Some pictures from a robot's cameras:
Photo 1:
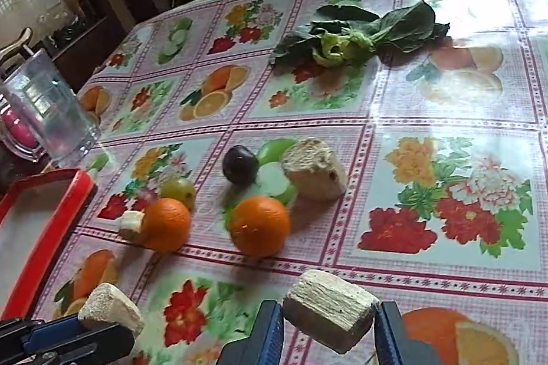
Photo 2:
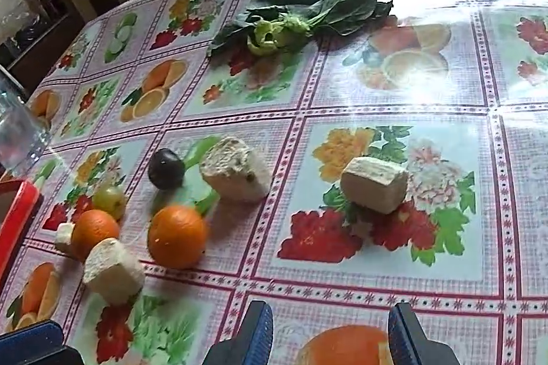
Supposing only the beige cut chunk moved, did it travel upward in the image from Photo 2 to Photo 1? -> no
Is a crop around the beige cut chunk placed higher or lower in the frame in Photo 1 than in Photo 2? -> lower
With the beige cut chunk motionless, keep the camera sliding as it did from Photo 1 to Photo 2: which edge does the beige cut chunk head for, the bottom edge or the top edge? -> the top edge
